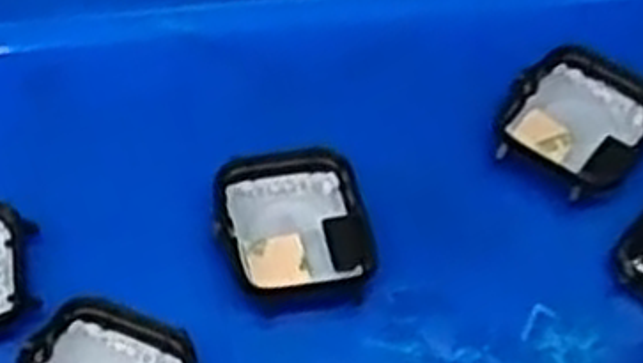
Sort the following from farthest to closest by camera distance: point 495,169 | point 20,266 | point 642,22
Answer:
point 642,22, point 495,169, point 20,266

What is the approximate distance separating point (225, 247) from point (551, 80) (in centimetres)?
11.2

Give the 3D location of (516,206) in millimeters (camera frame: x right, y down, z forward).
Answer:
(51, 7, 351)

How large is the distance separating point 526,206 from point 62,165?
12.4 centimetres

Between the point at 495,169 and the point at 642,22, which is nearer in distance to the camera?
the point at 495,169

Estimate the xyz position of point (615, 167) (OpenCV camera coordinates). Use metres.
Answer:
(0.078, -0.004, 0.357)

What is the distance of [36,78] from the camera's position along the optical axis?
36.2 cm

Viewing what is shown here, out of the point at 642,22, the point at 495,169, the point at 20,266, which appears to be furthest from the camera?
the point at 642,22

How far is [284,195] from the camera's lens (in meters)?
0.344

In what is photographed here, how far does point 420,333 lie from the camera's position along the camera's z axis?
1.083 feet

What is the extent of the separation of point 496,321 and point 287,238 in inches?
2.24

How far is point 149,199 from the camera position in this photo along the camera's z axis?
0.336 metres

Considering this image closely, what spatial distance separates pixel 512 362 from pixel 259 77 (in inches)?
4.12

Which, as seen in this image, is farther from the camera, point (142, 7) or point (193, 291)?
point (142, 7)

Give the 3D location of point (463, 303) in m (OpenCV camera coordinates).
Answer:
(0.036, 0.031, 0.336)

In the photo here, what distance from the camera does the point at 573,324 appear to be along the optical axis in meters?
0.333

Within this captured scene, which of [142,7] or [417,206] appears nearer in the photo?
[417,206]

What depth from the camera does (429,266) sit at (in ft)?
1.116

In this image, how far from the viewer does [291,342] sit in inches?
12.66

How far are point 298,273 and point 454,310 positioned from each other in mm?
41

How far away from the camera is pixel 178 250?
327mm

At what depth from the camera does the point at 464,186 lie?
35.4 cm
